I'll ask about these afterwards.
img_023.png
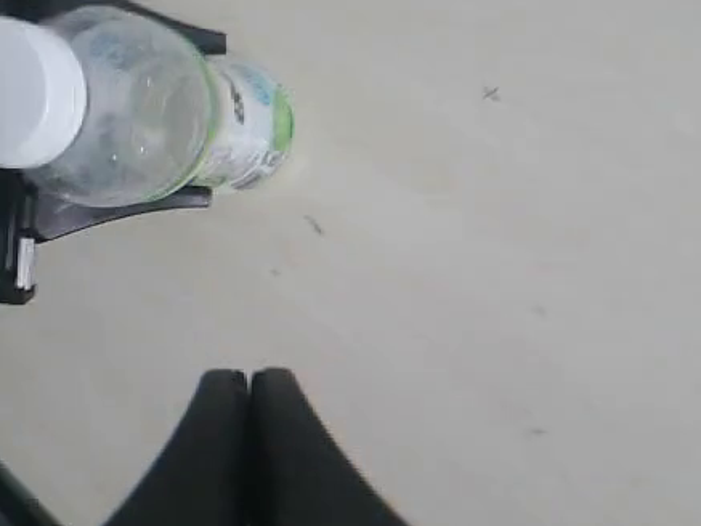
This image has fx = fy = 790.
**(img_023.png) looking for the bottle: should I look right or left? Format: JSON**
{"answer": "left"}

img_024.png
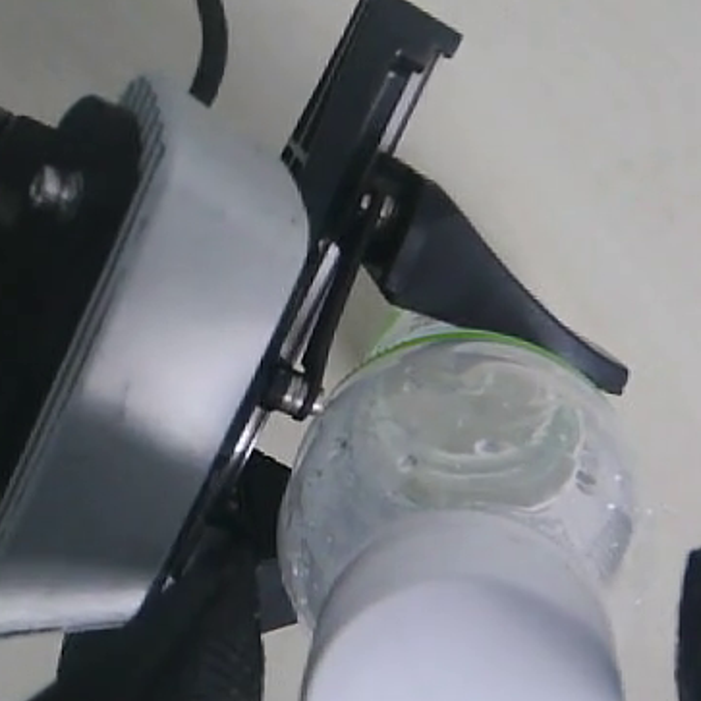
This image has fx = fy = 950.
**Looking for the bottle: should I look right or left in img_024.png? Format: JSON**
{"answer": "right"}

